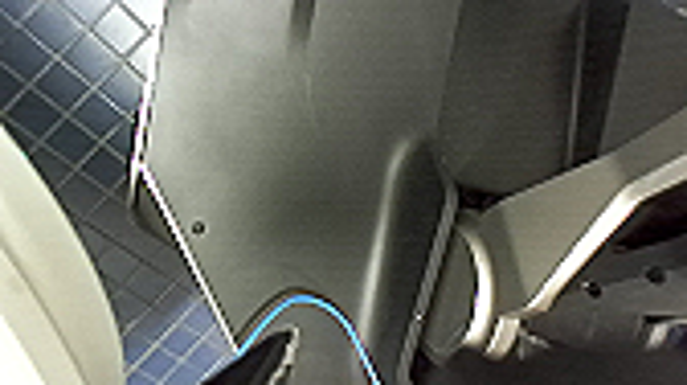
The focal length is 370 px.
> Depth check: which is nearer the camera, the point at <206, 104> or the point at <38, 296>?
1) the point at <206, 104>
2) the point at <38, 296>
2)
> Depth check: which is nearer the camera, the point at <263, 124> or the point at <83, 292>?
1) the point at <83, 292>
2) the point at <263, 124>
1)
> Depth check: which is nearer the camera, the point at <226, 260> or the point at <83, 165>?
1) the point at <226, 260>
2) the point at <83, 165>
1)
